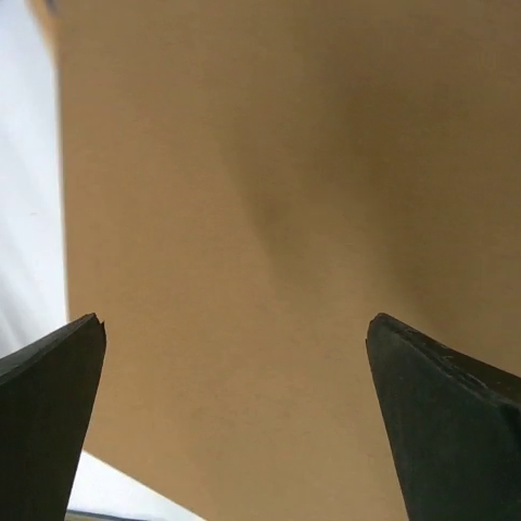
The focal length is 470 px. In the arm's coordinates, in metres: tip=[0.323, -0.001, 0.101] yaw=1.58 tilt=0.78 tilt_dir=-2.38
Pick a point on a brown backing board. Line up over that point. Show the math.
Brown backing board: pixel (355, 157)
Where the gripper would land: (348, 249)
Offset right in the picture: about 0.000 m
Offset up in the picture: about 0.043 m
Picture right, in the arm's axes = (cos(yaw), sin(yaw)) = (cos(1.58), sin(1.58)) = (-0.009, 1.000)
Picture up, in the arm's axes = (-sin(yaw), cos(yaw)) = (-1.000, -0.009)
Move = offset right * picture right + offset up * picture up = 0.000 * (-0.009, 1.000) + 0.043 * (-1.000, -0.009) = (-0.043, 0.000) m
Target = tip + move = (0.323, -0.001) + (-0.043, 0.000) = (0.280, -0.001) m
Distance to move = sqrt((-0.043)^2 + 0.000^2) = 0.043 m
Lined up before moving (within 0.02 m)? 0.043 >= 0.02, so no
